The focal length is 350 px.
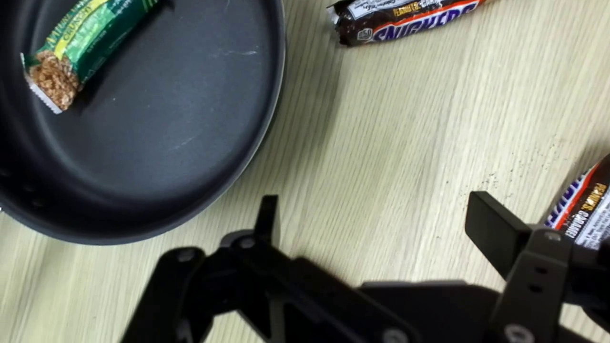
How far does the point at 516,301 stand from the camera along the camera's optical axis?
0.077 meters

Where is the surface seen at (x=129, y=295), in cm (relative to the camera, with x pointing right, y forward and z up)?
(-16.1, 31.3, -11.5)

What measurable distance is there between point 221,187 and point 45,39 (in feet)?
0.755

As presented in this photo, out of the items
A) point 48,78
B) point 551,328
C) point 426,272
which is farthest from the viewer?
point 48,78

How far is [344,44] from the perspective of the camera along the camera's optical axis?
270 millimetres

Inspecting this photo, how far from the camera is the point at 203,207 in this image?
9.17 inches

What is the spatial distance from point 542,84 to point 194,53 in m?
0.268

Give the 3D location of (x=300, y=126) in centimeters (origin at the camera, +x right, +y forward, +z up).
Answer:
(-0.6, 28.0, 3.4)

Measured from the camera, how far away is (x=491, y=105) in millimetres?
255

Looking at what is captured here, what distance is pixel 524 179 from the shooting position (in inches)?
10.00

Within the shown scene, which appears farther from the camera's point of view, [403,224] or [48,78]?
[48,78]

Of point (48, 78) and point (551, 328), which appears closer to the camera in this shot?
point (551, 328)

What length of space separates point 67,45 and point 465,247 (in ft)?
1.148

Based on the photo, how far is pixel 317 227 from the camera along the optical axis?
0.924ft

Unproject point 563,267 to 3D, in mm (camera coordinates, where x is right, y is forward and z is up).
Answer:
(67, 91, -26)

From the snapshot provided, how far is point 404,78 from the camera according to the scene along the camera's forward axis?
0.265 meters

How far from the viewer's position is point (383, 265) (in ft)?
0.900

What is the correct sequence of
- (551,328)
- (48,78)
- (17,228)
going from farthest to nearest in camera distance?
(17,228) → (48,78) → (551,328)

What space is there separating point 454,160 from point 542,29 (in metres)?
0.110

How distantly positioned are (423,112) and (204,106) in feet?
0.579

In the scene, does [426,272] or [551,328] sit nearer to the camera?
[551,328]

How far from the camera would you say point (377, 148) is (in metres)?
0.271

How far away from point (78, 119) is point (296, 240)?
221mm
